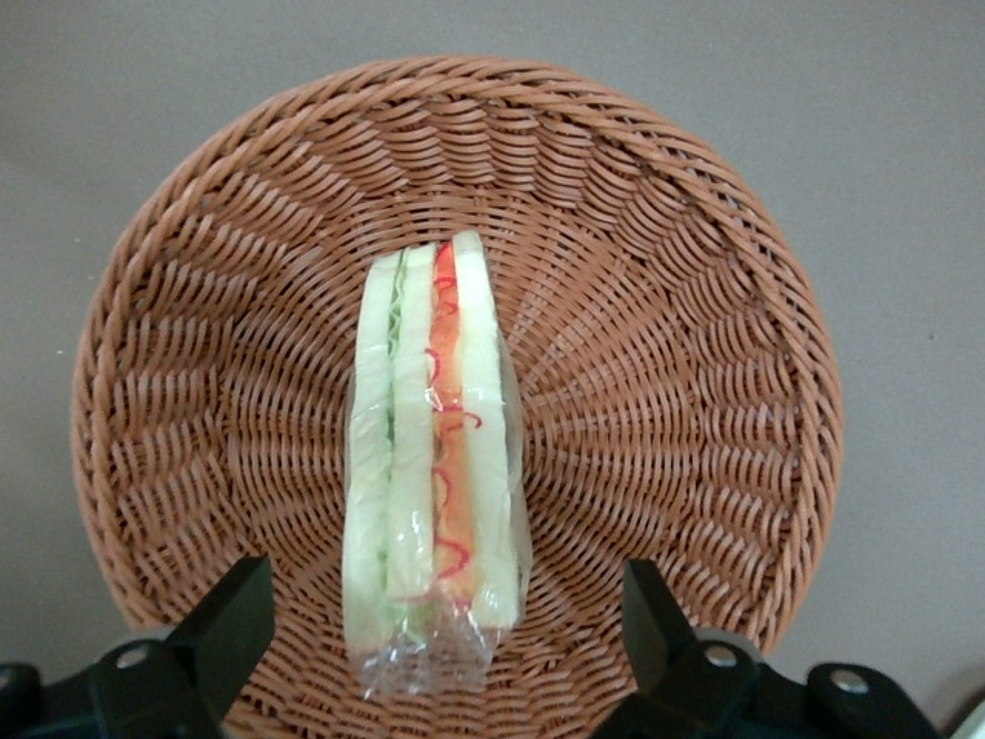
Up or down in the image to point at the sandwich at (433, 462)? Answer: Up.
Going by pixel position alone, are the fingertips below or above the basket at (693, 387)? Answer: Below.
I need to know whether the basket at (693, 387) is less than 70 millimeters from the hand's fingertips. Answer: No.
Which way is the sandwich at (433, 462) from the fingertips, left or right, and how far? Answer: Left 6 millimeters.
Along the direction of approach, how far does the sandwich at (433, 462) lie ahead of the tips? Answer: 12 millimeters.
